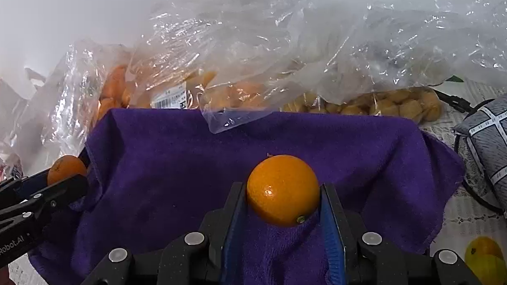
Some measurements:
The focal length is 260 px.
| true width of the smoother orange at (283,187) (centimeters) | 3.2 |
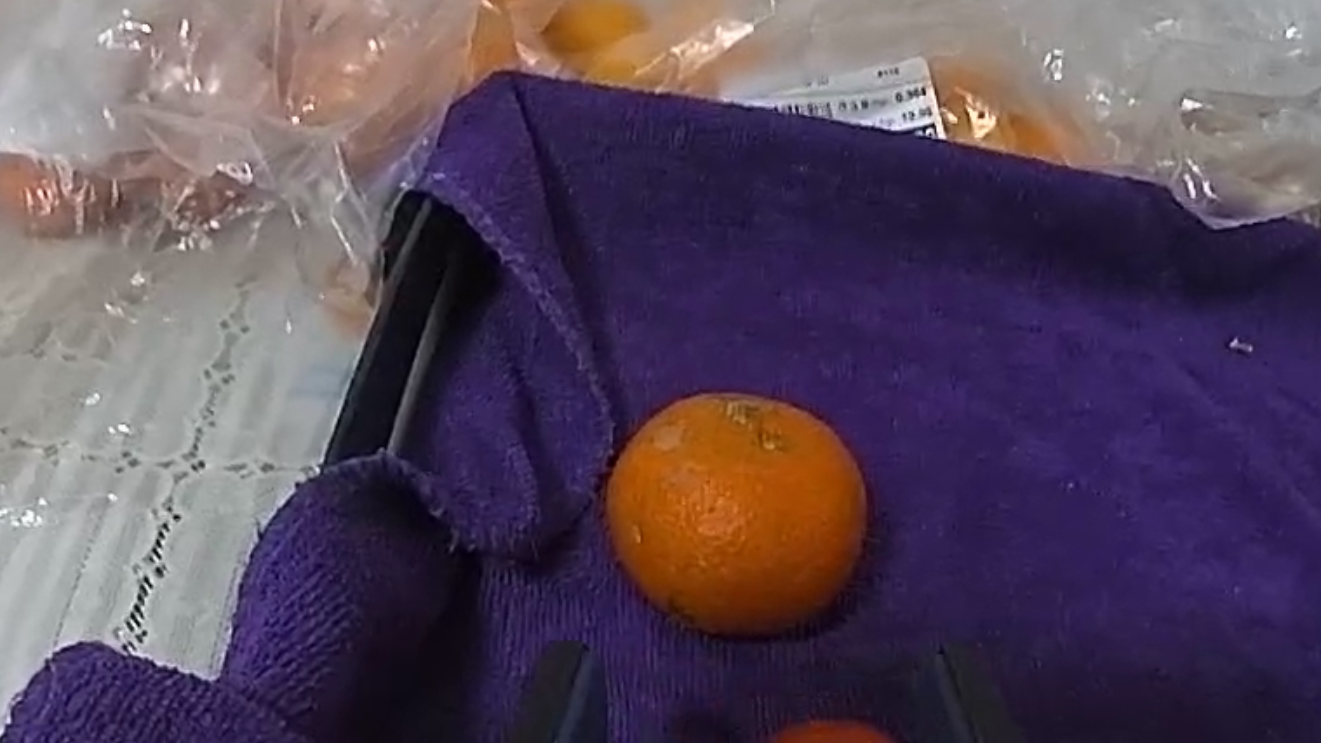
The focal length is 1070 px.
| true width of the large orange at (737,508) (centimeters) | 4.0 |
